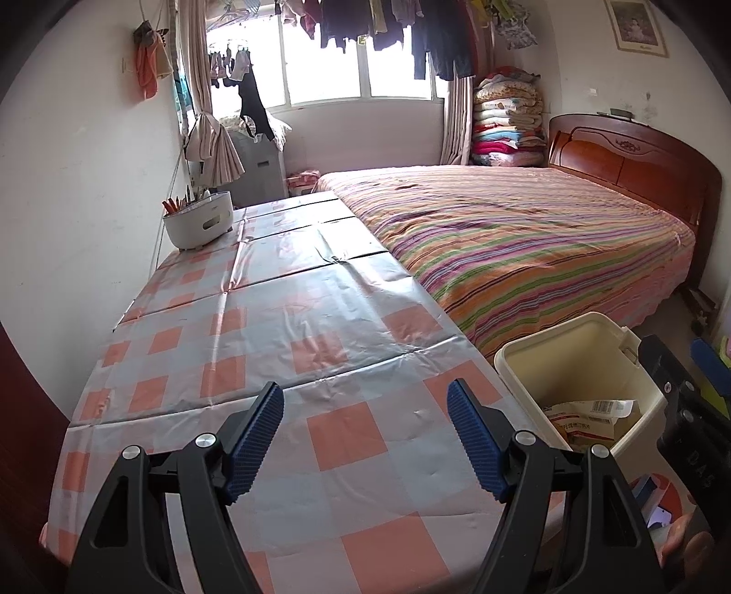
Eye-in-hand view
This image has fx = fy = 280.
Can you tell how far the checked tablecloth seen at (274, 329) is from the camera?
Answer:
The checked tablecloth seen at (274, 329) is at a depth of 0.34 metres.
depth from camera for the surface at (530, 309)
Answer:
The depth of the surface at (530, 309) is 0.42 metres.
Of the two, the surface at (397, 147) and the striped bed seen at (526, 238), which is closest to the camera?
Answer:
Between the striped bed seen at (526, 238) and the surface at (397, 147), the nearer to the camera turns out to be the striped bed seen at (526, 238).
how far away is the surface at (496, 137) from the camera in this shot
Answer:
From where the picture was taken, the surface at (496, 137) is about 2.03 metres away.
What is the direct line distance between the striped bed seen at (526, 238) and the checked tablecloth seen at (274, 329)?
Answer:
distance from the striped bed seen at (526, 238) to the checked tablecloth seen at (274, 329) is roughly 0.50 metres
